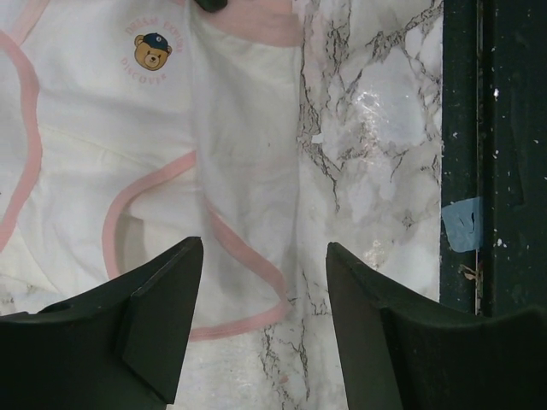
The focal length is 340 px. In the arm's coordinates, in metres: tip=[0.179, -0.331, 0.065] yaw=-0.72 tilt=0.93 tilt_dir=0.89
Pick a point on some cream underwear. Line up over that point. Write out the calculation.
Cream underwear: pixel (170, 153)
Where the gripper would land: (269, 245)
Gap right in the picture ≈ -0.059 m
Gap up in the picture ≈ 0.056 m
Picture right, in the arm's axes = (cos(yaw), sin(yaw)) = (cos(-0.72), sin(-0.72)) = (0.752, -0.659)
Picture up, in the arm's axes = (-sin(yaw), cos(yaw)) = (0.659, 0.752)
Move = gap right × picture right + gap up × picture up = -0.059 × (0.752, -0.659) + 0.056 × (0.659, 0.752) = (-0.007, 0.081) m
Goal = tip + move = (0.179, -0.331) + (-0.007, 0.081) = (0.172, -0.250) m
Distance to move = √((-0.007)² + 0.081²) = 0.081 m
Lined up already (within 0.02 m)? 0.081 ≥ 0.02, so no
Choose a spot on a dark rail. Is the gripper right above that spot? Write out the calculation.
Dark rail: pixel (496, 170)
Where the gripper would land: (269, 245)
Gap right in the picture ≈ 0.134 m
Gap up in the picture ≈ 0.043 m
Picture right, in the arm's axes = (cos(yaw), sin(yaw)) = (cos(-0.72), sin(-0.72)) = (0.752, -0.659)
Picture up, in the arm's axes = (-sin(yaw), cos(yaw)) = (0.659, 0.752)
Move = gap right × picture right + gap up × picture up = 0.134 × (0.752, -0.659) + 0.043 × (0.659, 0.752) = (0.129, -0.056) m
Goal = tip + move = (0.179, -0.331) + (0.129, -0.056) = (0.308, -0.387) m
Distance to move = √(0.129² + (-0.056)²) = 0.141 m
Lined up (within 0.02 m)? 0.141 ≥ 0.02, so no
